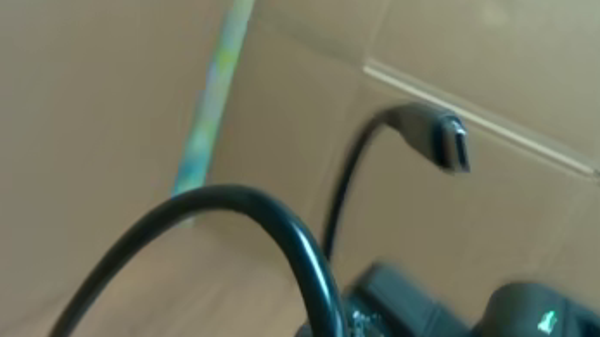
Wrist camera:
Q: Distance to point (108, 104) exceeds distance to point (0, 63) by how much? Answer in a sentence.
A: The additional distance from the camera to point (108, 104), beyond point (0, 63), is 17.5 centimetres.
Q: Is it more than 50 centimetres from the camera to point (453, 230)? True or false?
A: true
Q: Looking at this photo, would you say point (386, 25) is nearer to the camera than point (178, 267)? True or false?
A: true
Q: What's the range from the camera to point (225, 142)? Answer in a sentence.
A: From the lens, point (225, 142) is about 103.0 centimetres away.
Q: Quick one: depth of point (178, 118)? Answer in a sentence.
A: In camera coordinates, point (178, 118) has a depth of 92.0 centimetres.
